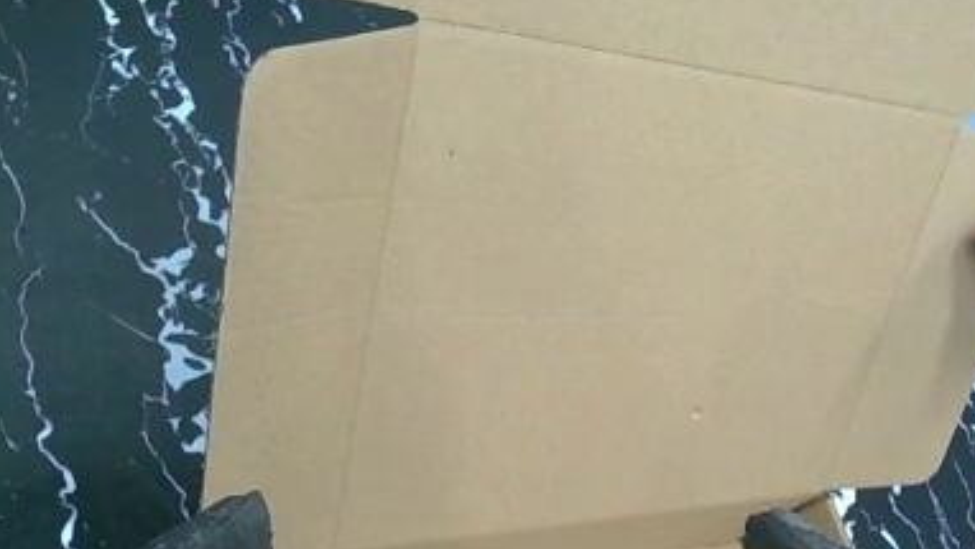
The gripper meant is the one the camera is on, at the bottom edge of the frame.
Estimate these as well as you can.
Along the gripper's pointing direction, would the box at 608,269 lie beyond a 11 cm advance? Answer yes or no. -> Yes.
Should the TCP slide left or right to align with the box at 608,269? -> Right!
